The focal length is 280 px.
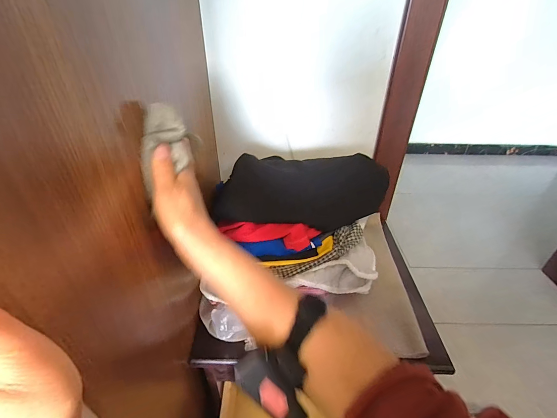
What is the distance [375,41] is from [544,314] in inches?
41.27

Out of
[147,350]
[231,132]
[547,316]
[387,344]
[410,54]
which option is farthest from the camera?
[547,316]

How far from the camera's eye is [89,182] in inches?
7.80

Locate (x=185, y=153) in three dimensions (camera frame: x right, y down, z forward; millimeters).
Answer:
(-97, -57, 296)

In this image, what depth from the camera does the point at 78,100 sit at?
7.35 inches

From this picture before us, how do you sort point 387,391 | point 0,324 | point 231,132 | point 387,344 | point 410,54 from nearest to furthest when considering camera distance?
point 0,324, point 387,391, point 387,344, point 410,54, point 231,132

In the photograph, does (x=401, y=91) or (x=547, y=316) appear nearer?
(x=401, y=91)

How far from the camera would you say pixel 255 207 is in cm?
49.1

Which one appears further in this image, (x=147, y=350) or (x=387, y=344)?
(x=387, y=344)

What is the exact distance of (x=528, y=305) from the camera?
959mm

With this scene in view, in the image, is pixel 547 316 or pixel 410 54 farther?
pixel 547 316

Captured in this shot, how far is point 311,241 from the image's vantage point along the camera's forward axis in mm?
451

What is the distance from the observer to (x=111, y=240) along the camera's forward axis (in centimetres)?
22.5

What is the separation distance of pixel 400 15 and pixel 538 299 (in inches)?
39.75

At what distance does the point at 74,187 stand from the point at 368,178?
0.438m

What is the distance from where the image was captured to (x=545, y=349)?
0.837m

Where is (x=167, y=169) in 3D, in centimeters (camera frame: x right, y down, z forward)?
(-10.8, -3.8, 27.8)

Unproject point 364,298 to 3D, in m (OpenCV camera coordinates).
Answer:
(0.147, 0.153, 0.487)

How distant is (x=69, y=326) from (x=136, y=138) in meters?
0.162

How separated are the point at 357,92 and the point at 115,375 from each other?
55.7cm

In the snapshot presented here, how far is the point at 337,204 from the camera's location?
0.520 meters

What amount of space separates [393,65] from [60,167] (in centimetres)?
52.3

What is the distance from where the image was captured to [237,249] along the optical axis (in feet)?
0.920
